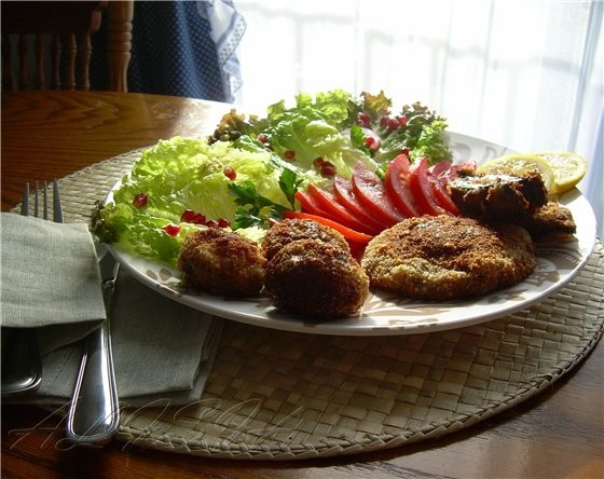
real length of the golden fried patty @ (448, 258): 9.5 cm
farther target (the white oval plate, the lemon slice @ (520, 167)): The lemon slice
